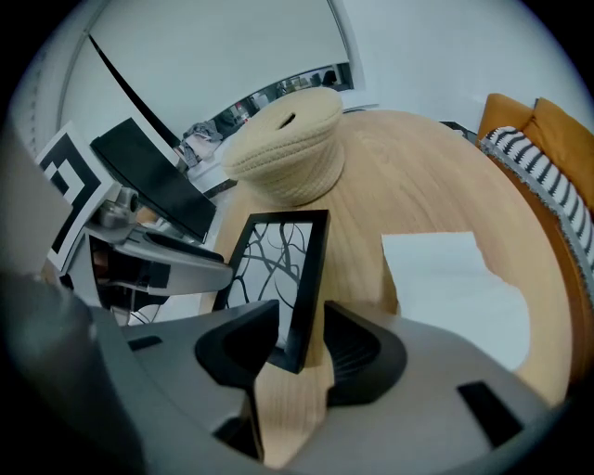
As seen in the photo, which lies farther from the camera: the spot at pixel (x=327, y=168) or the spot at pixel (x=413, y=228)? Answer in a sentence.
Between the spot at pixel (x=413, y=228) and the spot at pixel (x=327, y=168), the one that lies farther from the camera is the spot at pixel (x=327, y=168).

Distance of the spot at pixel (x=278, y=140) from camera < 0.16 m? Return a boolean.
True

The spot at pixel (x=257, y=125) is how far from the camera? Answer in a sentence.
The distance between the lens and the spot at pixel (x=257, y=125) is 0.169 m.

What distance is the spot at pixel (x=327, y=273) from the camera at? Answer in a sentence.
Measured from the camera, the spot at pixel (x=327, y=273) is 0.123 m away.

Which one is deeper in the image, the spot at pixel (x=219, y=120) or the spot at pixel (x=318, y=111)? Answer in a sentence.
From the camera's viewpoint, the farther of the spot at pixel (x=318, y=111) and the spot at pixel (x=219, y=120) is the spot at pixel (x=219, y=120).

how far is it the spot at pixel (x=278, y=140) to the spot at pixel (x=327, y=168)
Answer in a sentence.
The distance of the spot at pixel (x=278, y=140) from the spot at pixel (x=327, y=168) is about 0.068 m.

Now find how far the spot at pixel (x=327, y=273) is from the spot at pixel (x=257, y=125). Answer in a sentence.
A string stretched from the spot at pixel (x=257, y=125) to the spot at pixel (x=327, y=273) would measure 0.219 m.

